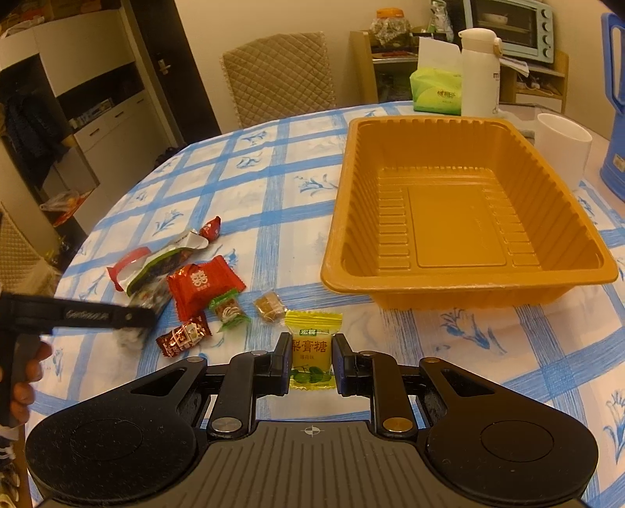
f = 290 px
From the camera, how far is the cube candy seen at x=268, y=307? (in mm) 235 mm
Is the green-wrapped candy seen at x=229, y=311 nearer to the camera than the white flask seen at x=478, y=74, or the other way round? the green-wrapped candy
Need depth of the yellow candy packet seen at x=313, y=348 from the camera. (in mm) 136 mm
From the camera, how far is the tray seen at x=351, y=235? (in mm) 206 mm
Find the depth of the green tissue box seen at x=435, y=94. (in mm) 448 mm
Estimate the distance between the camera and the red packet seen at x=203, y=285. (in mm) 250 mm
